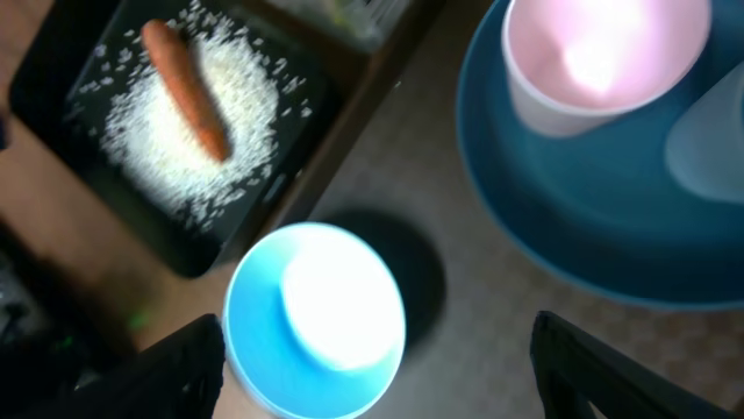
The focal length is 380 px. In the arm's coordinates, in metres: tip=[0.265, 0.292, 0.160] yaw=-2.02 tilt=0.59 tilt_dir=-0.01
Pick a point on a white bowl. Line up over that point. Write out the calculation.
White bowl: at (316, 317)
Spot straight below the gripper: (437, 283)
Gap right in the image ≈ -0.087 m
Gap up in the image ≈ -0.026 m
Image right, in the arm's axes = (cos(yaw), sin(yaw)) = (cos(-2.02), sin(-2.02)) = (-0.434, -0.901)
Image up, in the arm's axes = (-sin(yaw), cos(yaw)) = (0.901, -0.434)
Move = gap right × image right + gap up × image up = -0.087 × (-0.434, -0.901) + (-0.026) × (0.901, -0.434) = (0.014, 0.090) m
New position = tip + move = (0.265, 0.292) + (0.014, 0.090) = (0.279, 0.382) m
Distance to move = √(0.014² + 0.090²) = 0.091 m
Lined up already (within 0.02 m)? 0.091 ≥ 0.02, so no
